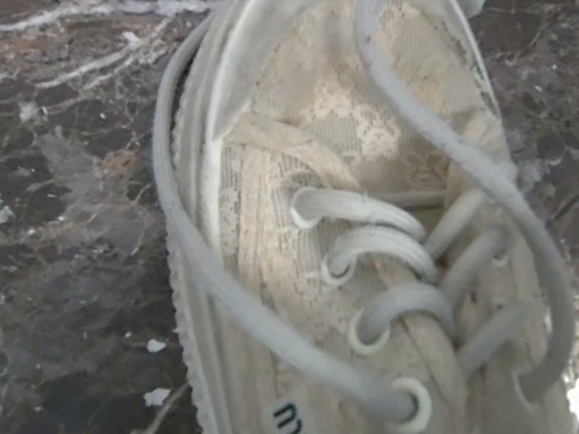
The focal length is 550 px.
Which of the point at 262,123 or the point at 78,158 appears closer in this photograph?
the point at 262,123

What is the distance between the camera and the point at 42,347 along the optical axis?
0.524ft

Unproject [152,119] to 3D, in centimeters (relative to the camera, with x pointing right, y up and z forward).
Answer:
(-4.4, 3.0, 18.1)

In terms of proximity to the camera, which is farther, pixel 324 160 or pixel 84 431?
pixel 84 431

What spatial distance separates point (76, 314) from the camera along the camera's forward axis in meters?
0.16

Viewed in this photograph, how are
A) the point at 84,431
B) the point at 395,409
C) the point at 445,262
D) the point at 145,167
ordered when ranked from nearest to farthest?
the point at 395,409 < the point at 445,262 < the point at 84,431 < the point at 145,167

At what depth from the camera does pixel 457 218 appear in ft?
0.38

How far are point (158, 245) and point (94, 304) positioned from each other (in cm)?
2.3

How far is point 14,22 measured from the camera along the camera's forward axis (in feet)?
0.60

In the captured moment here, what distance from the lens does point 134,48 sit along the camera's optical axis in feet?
0.61

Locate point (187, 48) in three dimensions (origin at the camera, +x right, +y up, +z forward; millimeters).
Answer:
(-34, 54, 188)

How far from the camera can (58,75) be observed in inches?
7.08

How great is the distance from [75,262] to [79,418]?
0.04 meters

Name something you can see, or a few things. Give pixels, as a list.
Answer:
- beige lace-up canvas shoe [347,192]

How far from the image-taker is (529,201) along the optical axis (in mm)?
198

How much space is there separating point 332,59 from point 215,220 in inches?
1.97

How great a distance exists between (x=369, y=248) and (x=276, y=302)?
2.1 centimetres

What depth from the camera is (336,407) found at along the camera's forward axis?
9.5cm
